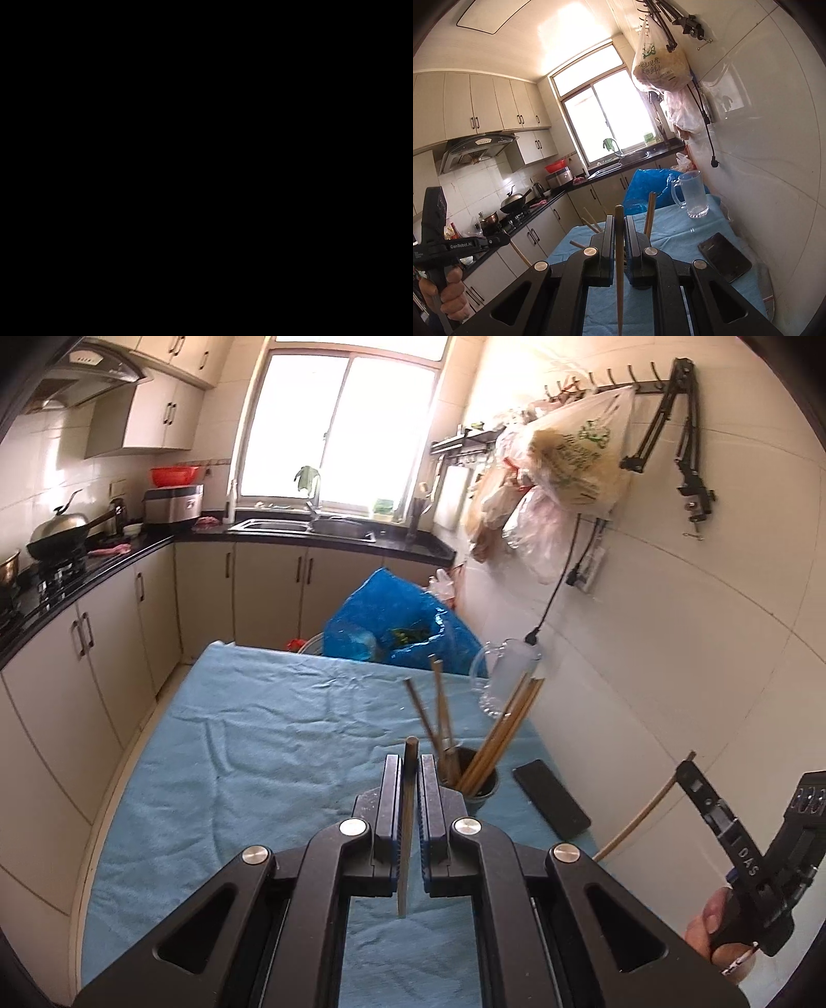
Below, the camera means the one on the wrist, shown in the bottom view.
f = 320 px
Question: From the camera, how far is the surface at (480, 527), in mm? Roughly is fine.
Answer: The surface at (480, 527) sits about 997 mm away.

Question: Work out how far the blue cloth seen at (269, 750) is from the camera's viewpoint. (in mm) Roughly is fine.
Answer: About 425 mm.

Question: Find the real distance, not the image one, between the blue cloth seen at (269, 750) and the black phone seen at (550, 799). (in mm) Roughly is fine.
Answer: That's roughly 453 mm.

